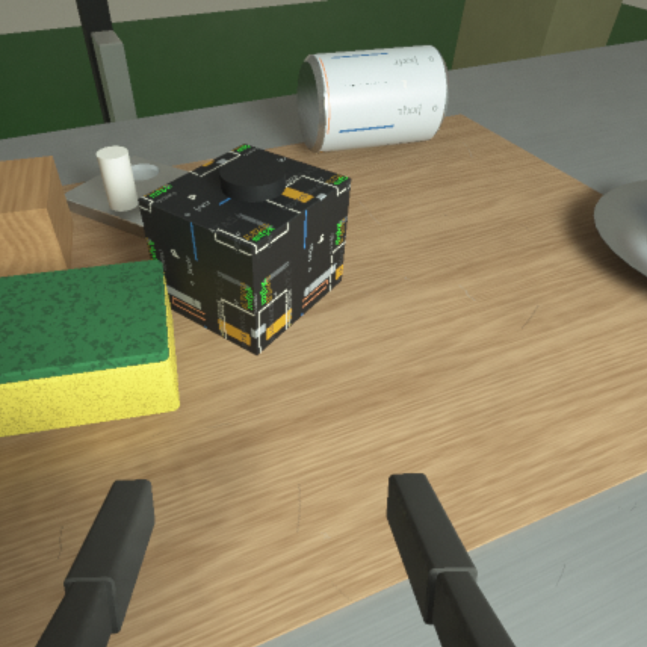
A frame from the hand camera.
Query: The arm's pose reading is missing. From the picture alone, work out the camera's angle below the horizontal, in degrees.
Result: 41
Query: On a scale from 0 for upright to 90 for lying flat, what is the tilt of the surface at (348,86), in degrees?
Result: 37
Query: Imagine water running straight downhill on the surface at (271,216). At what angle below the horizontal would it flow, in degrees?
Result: 0
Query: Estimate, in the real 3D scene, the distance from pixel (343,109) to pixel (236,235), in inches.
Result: 9.1
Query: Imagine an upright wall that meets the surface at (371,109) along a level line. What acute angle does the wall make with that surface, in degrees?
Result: 9
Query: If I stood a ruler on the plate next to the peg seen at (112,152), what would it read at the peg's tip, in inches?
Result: 1.5
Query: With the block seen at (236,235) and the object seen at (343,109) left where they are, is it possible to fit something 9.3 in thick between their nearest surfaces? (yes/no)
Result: No
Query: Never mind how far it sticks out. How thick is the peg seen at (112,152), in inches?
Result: 0.8
